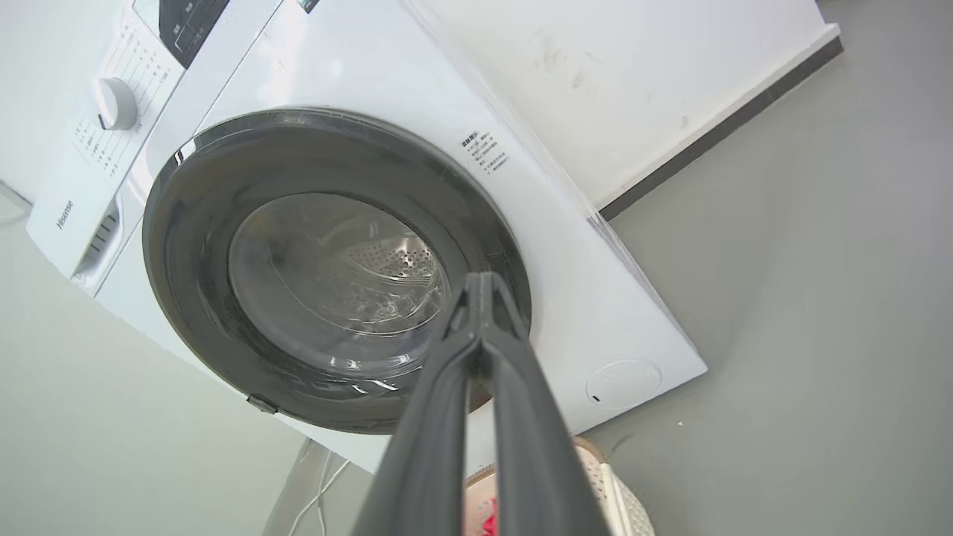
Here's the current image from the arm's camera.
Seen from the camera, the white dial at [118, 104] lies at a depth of 14.9 inches.
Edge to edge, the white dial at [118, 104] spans 1.5 inches.
